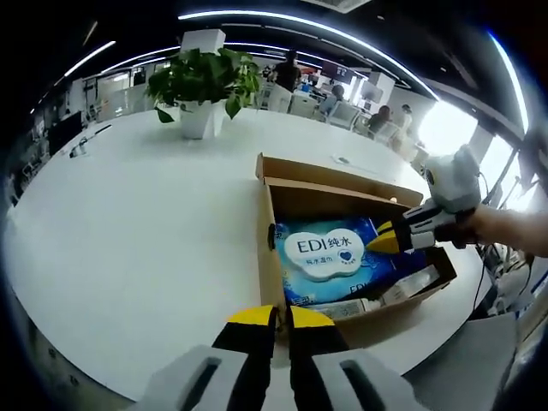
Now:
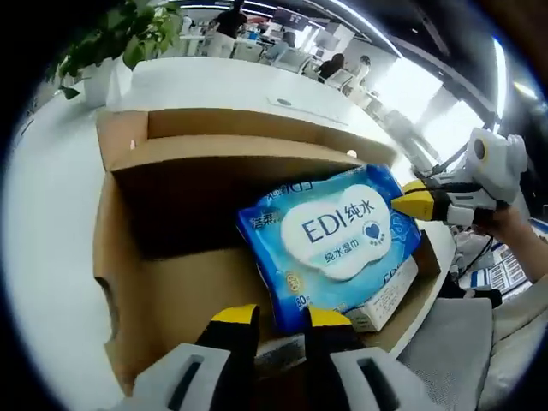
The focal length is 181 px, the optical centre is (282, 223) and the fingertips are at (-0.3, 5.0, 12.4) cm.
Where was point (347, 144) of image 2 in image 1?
[389, 193]
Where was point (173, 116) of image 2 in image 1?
[278, 164]
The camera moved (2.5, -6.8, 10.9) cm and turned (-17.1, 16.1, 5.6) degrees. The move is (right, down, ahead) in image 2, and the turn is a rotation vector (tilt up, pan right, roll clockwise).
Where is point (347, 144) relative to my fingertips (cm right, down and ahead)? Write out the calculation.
Same point in image 1: (389, 193)
Lens distortion: too large to triangulate
Depth by eye ≈ 26.9 cm
Right of the camera ≈ 10.8 cm
Down from the camera ≈ -13.3 cm
From the fingertips = (right, down, depth) - fingertips = (10.8, -13.3, 26.9) - (-0.3, 5.0, 12.4) = (11.1, -18.3, 14.5) cm
Between the fingers? no
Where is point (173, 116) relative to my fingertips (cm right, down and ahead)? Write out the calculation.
Same point in image 1: (278, 164)
Lens distortion: too large to triangulate
Depth by eye ≈ 17.1 cm
Right of the camera ≈ -14.1 cm
Down from the camera ≈ -13.8 cm
From the fingertips = (right, down, depth) - fingertips = (-14.1, -13.8, 17.1) - (-0.3, 5.0, 12.4) = (-13.8, -18.8, 4.7) cm
Between the fingers? no
